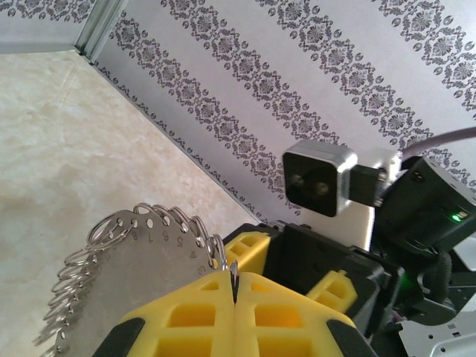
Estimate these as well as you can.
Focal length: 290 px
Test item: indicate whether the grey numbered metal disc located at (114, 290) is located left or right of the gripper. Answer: Left
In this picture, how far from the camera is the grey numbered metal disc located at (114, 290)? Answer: ~14.5 cm
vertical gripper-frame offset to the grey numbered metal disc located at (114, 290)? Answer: Down: 4.1 cm
